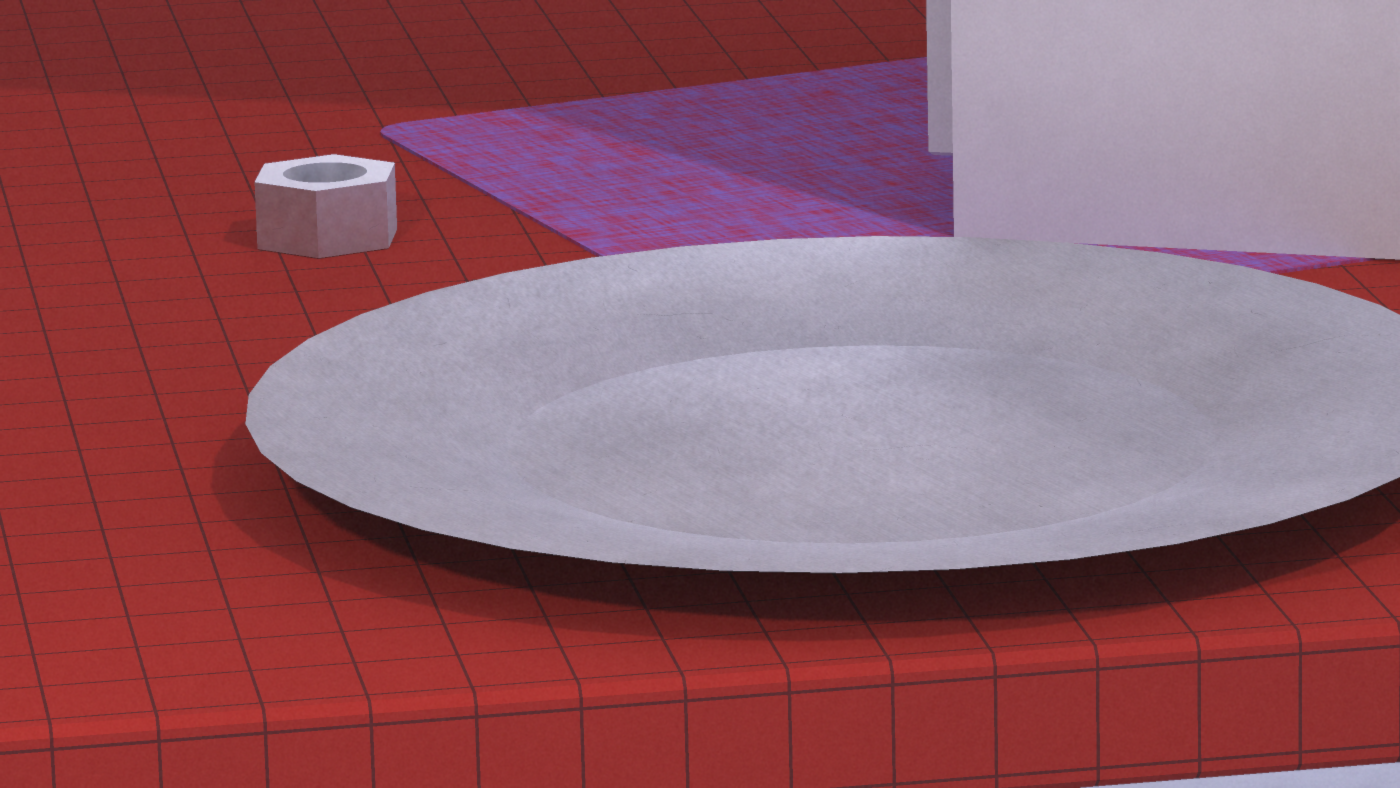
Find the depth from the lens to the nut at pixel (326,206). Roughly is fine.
5 ft
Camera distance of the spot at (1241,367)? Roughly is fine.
5 ft
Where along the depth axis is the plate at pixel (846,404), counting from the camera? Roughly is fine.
5 ft
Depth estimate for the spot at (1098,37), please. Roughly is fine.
5 ft
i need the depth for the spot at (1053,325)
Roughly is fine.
5 ft
